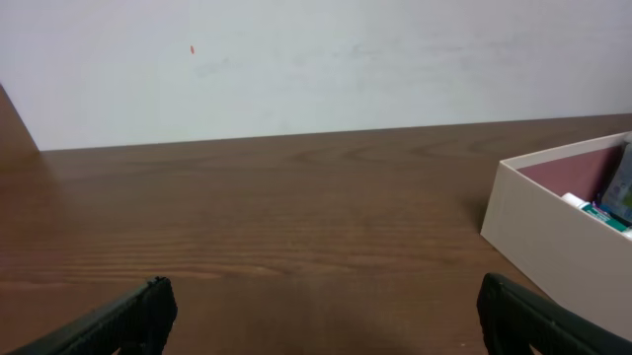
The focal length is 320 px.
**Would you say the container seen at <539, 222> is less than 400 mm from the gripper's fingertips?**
Yep

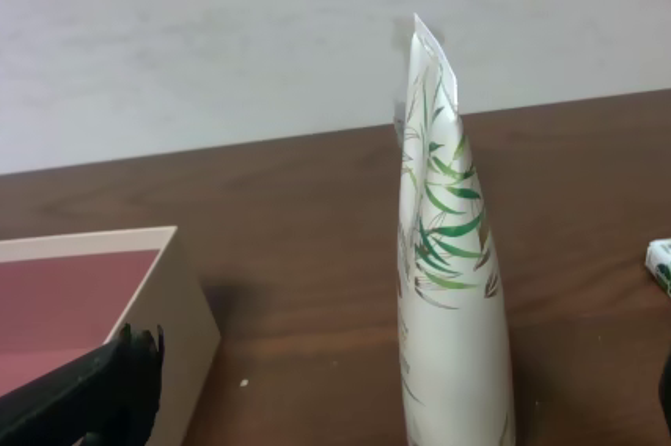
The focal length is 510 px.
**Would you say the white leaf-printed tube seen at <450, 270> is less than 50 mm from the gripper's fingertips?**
Nope

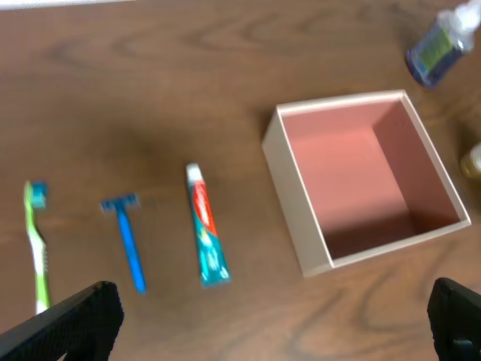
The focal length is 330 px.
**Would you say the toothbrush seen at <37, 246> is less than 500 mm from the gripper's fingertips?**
Yep

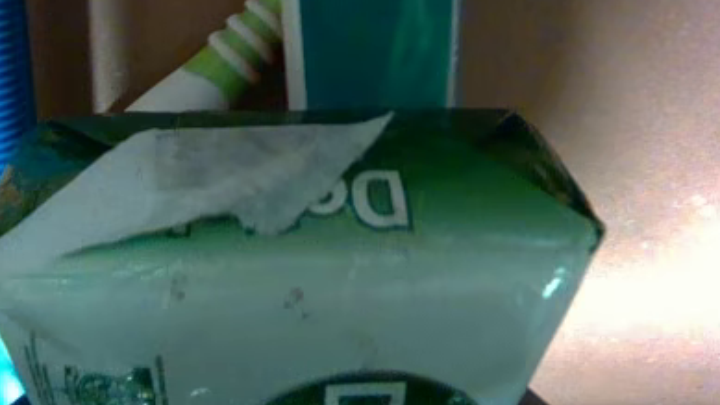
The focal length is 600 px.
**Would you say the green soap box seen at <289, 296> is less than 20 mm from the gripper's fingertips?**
Nope

